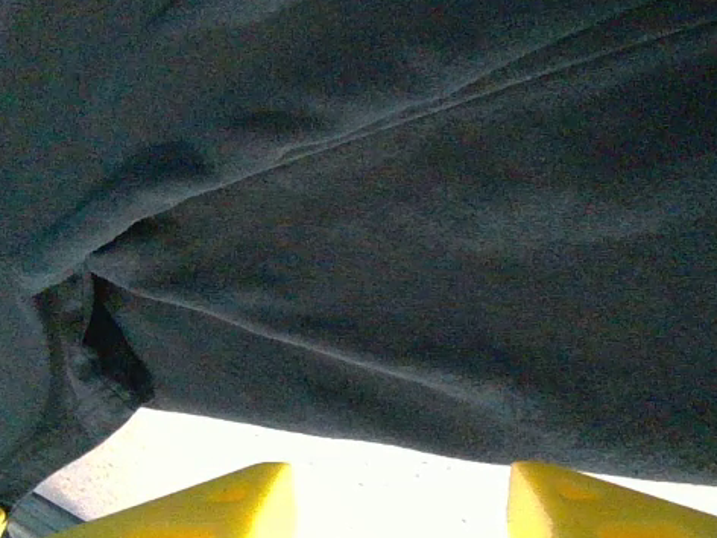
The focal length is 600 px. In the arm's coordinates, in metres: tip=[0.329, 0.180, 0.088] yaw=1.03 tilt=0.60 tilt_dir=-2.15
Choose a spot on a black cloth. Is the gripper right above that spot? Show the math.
Black cloth: pixel (485, 180)
Where the gripper would land: (567, 301)
Error right in the image ≈ -0.024 m
Error up in the image ≈ 0.028 m
Image right, in the arm's axes = (cos(yaw), sin(yaw)) = (cos(1.03), sin(1.03)) = (0.515, 0.857)
Image up, in the arm's axes = (-sin(yaw), cos(yaw)) = (-0.857, 0.515)
Move = error right × image right + error up × image up = -0.024 × (0.515, 0.857) + 0.028 × (-0.857, 0.515) = (-0.036, -0.006) m
New position = tip + move = (0.329, 0.180) + (-0.036, -0.006) = (0.293, 0.174) m
Length of the move = √((-0.036)² + (-0.006)²) = 0.036 m
Lined up (within 0.02 m)? 0.036 ≥ 0.02, so no
